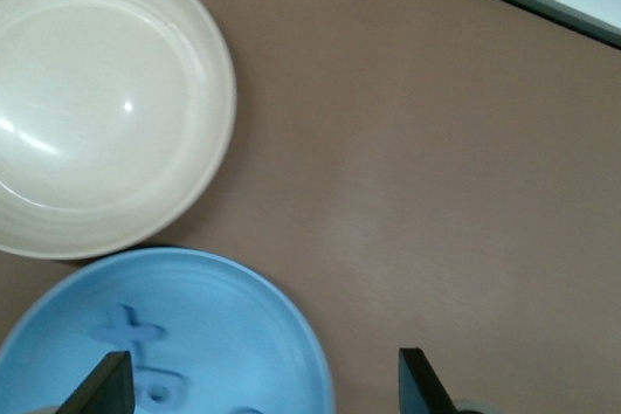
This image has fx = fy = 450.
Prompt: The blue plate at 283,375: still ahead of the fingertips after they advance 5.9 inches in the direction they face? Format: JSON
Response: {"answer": false}

